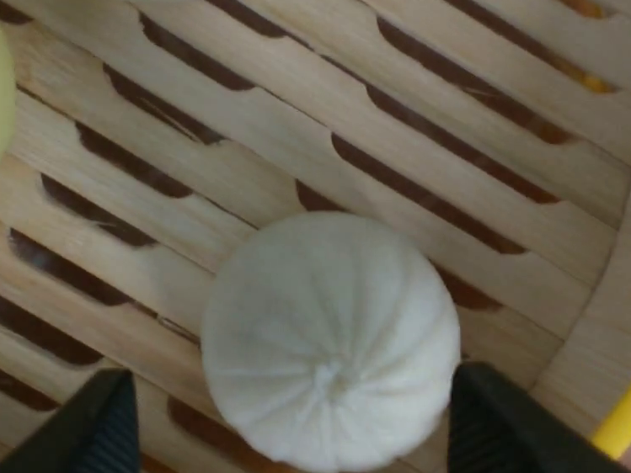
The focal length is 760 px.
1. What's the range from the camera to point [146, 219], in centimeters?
17.3 centimeters
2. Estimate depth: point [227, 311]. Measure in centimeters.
15.3 centimeters
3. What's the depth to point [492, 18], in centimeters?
18.1 centimeters
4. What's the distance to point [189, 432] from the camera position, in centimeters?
17.7 centimeters
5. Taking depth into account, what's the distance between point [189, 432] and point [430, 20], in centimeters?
11.1 centimeters
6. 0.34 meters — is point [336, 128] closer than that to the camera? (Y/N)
Y
